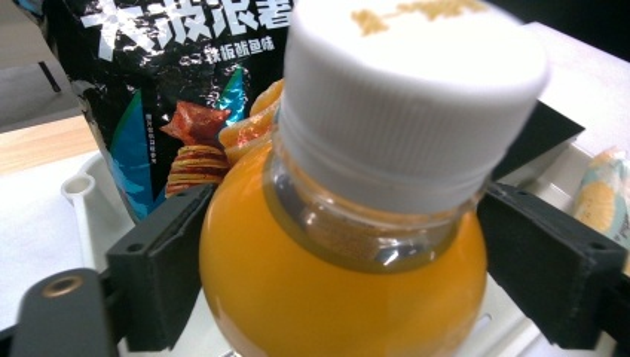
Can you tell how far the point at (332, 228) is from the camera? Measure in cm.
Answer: Looking through the camera, the point at (332, 228) is about 6.1 centimetres away.
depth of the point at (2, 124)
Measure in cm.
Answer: The estimated depth of the point at (2, 124) from the camera is 123.1 centimetres.
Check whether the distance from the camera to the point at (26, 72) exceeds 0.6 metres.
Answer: Yes
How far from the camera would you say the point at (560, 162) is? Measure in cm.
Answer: Relative to the camera, the point at (560, 162) sits at a depth of 25.1 centimetres.
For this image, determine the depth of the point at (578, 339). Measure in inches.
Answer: The point at (578, 339) is at a depth of 2.6 inches.
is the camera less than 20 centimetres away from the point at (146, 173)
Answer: Yes
